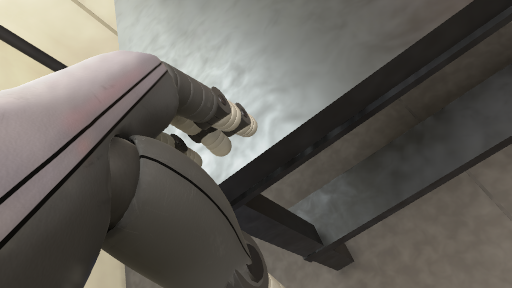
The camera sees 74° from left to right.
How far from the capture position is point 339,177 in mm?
1063

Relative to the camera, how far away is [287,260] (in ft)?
4.375

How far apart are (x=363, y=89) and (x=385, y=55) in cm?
5.2

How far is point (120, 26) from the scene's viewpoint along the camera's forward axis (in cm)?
103.3

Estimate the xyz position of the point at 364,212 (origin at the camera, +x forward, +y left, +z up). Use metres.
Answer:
(0.973, -0.310, -0.196)

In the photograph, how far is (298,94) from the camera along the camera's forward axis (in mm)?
516

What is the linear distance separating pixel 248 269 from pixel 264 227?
720mm

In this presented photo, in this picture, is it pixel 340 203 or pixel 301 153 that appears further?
pixel 340 203

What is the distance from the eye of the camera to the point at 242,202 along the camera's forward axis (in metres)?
0.567

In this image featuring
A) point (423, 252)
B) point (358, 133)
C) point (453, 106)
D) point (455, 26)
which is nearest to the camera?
point (455, 26)

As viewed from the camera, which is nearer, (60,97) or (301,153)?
(60,97)

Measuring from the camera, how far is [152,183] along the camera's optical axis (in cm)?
7.5

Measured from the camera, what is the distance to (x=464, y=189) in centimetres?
110.1

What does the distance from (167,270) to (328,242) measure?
0.977m

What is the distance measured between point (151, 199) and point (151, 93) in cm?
3.8

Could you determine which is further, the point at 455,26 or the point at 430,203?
the point at 430,203

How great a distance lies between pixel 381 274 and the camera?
3.703ft

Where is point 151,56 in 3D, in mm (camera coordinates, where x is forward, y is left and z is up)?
(116, 36, 30)

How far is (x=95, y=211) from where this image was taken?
0.062 m

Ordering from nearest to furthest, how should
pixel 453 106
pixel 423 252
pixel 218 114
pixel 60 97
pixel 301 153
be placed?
1. pixel 60 97
2. pixel 218 114
3. pixel 301 153
4. pixel 453 106
5. pixel 423 252

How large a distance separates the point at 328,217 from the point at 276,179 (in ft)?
1.764

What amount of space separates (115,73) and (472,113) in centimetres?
104.6

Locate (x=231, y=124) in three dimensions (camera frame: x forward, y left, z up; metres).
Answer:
(0.177, 0.013, 0.010)
